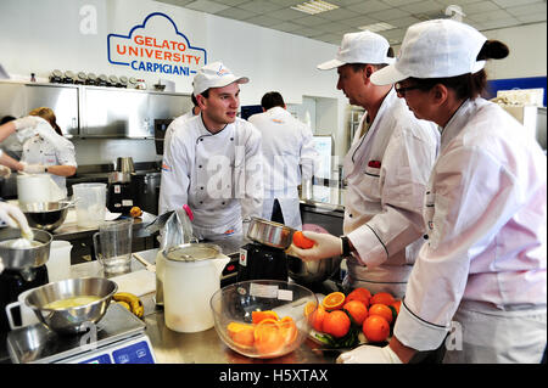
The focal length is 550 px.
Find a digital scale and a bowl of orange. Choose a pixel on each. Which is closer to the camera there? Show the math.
Digital scale: pixel (80, 346), depth ~ 127.6 cm
Bowl of orange: pixel (262, 316), depth ~ 141.0 cm
Depths: 127.6 < 141.0
Answer: digital scale
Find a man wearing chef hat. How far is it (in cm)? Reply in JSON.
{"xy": [378, 174], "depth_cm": 187.1}
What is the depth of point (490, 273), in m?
1.258
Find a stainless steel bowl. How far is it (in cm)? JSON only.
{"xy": [74, 313], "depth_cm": 127.5}
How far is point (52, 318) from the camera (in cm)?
126.7
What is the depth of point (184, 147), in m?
2.602
